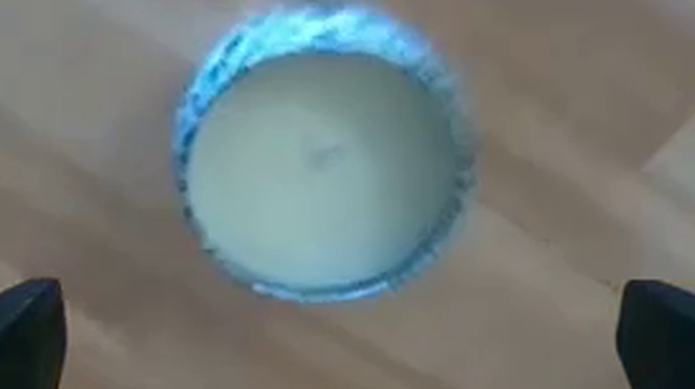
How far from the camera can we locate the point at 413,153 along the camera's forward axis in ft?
0.56

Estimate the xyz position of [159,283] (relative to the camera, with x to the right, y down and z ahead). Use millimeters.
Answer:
(-49, 23, 209)

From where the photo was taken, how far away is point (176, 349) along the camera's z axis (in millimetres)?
218

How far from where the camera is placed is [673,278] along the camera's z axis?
0.750ft

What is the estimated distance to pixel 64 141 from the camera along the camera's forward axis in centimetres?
19.0

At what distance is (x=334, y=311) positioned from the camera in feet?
0.72

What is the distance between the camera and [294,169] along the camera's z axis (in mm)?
168

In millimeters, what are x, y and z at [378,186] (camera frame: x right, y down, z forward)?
(6, -2, 173)

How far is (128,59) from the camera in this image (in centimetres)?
18.4

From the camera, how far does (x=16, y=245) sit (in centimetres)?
19.9

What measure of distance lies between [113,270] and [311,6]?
8.3 centimetres

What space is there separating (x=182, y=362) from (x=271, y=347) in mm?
24

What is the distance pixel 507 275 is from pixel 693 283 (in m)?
0.05

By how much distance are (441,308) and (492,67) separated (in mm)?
67

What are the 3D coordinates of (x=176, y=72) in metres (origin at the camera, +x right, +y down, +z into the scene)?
(-0.039, -0.028, 0.187)

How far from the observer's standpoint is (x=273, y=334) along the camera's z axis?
8.65 inches

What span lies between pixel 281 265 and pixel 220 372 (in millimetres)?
61
